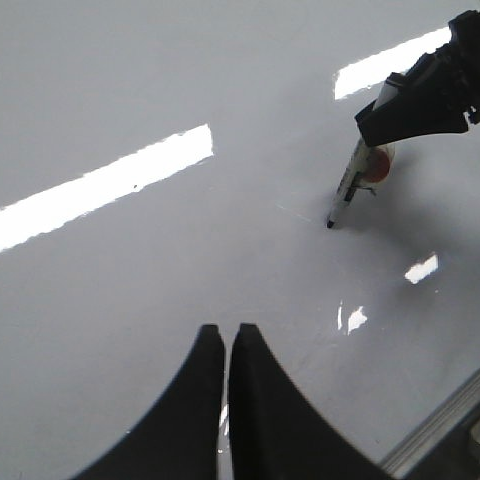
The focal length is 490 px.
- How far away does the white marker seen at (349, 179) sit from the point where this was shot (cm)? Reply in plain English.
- The white marker seen at (349, 179) sits about 40 cm away.
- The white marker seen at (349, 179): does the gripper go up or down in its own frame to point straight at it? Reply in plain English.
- To aim directly at the white marker seen at (349, 179), the end effector must shift, in its own frame, down.
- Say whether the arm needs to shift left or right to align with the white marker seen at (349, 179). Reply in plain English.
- The white marker seen at (349, 179)? right.
